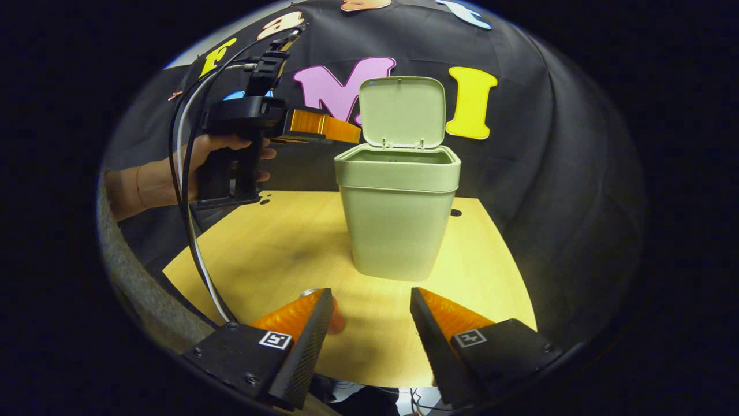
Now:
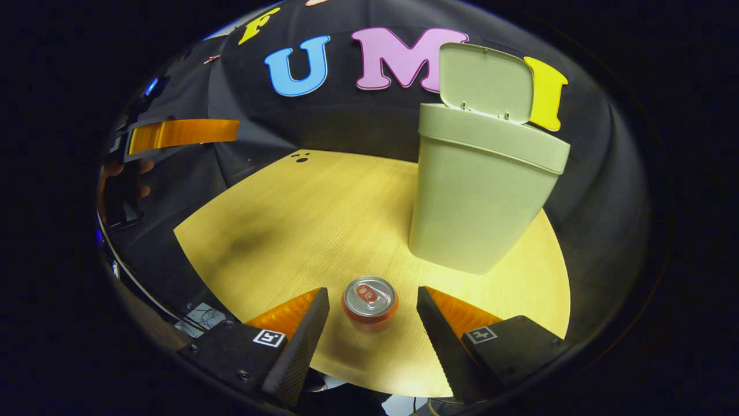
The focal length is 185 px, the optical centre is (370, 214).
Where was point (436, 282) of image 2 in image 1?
[383, 293]
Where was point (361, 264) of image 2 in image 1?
[321, 285]
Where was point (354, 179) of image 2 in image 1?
[311, 215]
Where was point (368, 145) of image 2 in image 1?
[321, 182]
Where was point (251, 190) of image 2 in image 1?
[225, 231]
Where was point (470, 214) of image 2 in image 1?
[390, 236]
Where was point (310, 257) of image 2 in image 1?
[281, 284]
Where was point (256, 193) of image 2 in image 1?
[230, 234]
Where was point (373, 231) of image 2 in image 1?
[328, 258]
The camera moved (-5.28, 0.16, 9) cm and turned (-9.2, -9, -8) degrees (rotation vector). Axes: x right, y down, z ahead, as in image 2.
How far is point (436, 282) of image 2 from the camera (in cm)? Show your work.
In image 1: (383, 293)
Lens distortion: too large to triangulate
Depth ≈ 28.7 cm
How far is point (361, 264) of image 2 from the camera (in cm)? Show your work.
In image 1: (321, 285)
Lens distortion: too large to triangulate
Depth ≈ 32.8 cm
